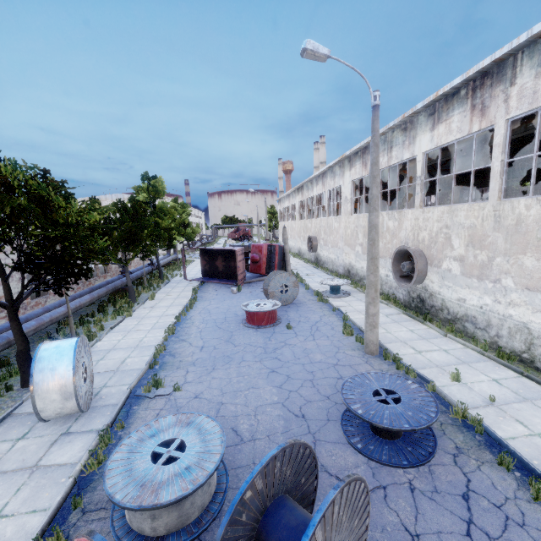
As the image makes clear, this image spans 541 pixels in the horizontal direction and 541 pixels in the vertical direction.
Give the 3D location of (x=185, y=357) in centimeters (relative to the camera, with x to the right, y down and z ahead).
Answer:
(-329, 338, 1046)

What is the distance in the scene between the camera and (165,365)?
9945 mm

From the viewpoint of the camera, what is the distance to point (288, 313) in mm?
15164

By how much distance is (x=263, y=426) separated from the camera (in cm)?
672

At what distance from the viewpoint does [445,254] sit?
11961mm

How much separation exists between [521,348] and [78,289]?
84.0 feet

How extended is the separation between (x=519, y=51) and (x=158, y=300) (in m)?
21.0

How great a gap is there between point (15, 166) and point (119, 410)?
705 centimetres

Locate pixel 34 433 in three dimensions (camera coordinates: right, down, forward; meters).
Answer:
(-5.98, 4.12, 6.84)

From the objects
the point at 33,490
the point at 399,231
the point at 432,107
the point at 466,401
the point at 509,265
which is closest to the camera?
the point at 33,490

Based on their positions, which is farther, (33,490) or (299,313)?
(299,313)

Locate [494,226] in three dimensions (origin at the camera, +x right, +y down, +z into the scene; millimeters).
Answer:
(7969, -1582, 9641)

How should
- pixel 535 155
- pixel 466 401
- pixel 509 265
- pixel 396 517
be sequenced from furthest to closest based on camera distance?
pixel 509 265 > pixel 535 155 > pixel 466 401 > pixel 396 517

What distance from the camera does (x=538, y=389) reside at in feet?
25.1

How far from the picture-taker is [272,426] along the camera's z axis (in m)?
6.70

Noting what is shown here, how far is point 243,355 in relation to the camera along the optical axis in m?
10.5

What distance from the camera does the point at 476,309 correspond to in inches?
417

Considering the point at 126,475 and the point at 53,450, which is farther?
the point at 53,450

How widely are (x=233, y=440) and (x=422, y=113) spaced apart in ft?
50.7

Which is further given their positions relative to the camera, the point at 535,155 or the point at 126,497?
the point at 535,155

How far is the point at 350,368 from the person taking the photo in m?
9.15

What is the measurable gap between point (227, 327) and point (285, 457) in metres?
10.1

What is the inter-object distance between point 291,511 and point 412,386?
4.54 m
